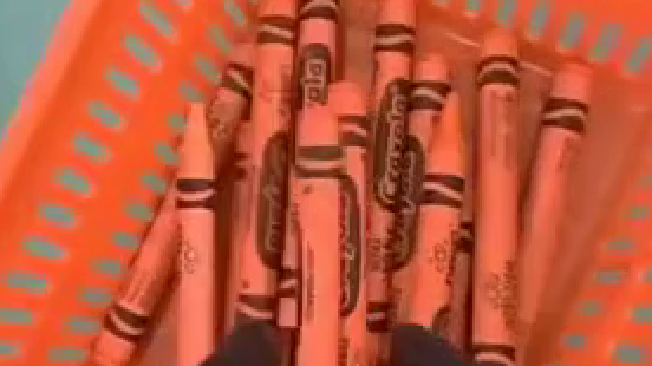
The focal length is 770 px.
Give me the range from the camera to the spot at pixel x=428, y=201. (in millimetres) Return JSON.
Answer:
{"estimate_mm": 164}
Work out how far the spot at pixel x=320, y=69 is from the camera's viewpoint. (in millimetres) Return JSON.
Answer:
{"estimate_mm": 178}
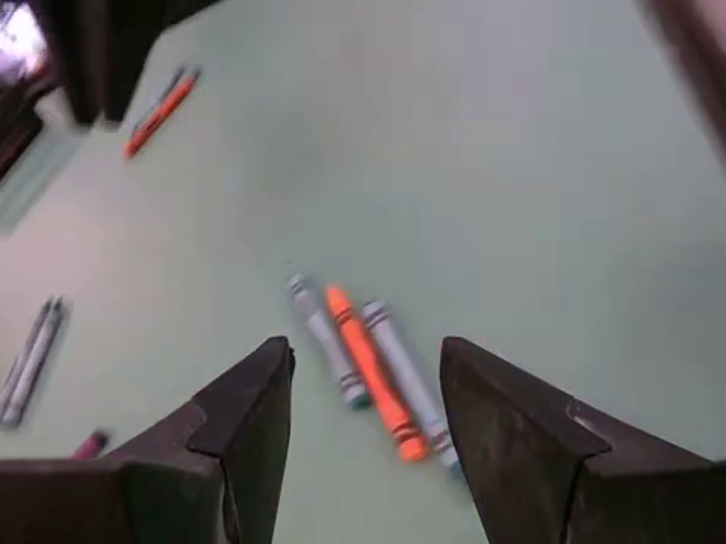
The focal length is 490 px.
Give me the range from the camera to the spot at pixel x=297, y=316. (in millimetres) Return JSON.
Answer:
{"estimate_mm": 245}
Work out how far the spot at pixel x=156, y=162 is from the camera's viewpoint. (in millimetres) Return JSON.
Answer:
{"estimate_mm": 390}
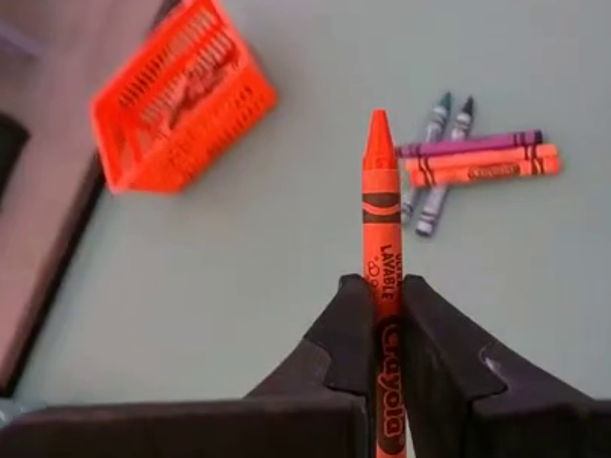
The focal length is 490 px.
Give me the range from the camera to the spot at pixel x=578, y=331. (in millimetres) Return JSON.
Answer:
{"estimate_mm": 237}
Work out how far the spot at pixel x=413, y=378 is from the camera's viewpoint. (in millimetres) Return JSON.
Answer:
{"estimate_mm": 83}
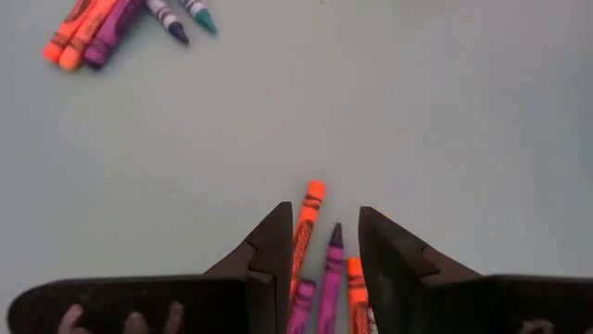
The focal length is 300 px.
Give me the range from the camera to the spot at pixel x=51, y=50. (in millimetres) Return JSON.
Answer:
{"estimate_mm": 157}
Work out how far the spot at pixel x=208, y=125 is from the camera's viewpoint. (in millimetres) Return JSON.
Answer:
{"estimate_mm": 168}
